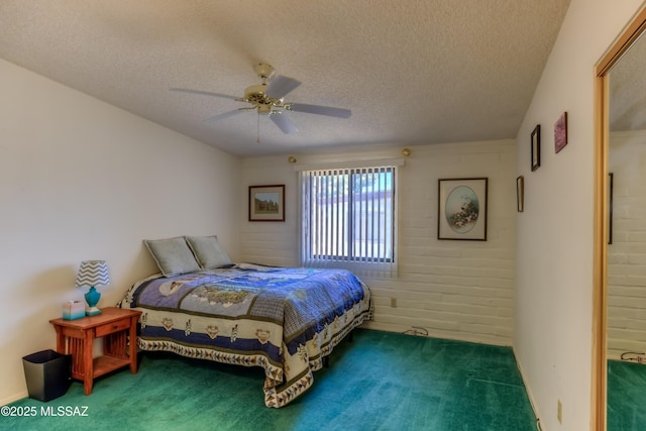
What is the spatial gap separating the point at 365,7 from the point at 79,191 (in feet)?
8.88

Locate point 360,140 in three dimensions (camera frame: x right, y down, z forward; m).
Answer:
(0.46, -0.91, 4.11)

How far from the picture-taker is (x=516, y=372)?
3.03m

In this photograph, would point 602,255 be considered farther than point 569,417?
No

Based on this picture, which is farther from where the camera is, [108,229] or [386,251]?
[386,251]

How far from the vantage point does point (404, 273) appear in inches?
169

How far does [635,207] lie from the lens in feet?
3.17

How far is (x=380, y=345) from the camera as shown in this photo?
3.74m

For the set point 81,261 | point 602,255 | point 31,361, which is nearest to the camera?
point 602,255

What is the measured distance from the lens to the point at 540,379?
7.29 feet

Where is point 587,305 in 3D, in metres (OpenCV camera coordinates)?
(1.01, 0.34, 1.30)

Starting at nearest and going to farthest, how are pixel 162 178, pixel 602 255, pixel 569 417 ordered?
1. pixel 602 255
2. pixel 569 417
3. pixel 162 178

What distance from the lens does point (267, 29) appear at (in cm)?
186

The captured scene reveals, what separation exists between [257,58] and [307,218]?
281 centimetres

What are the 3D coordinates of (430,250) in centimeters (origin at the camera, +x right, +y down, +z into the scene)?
(133, 44, 419)

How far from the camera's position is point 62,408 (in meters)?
2.34

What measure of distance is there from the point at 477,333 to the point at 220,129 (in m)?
3.74

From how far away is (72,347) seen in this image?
2.65m

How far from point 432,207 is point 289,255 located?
2.09 m

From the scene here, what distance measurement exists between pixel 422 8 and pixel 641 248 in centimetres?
136

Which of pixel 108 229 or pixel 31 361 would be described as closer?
pixel 31 361

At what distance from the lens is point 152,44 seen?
6.66 feet

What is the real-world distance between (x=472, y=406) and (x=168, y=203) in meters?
3.51
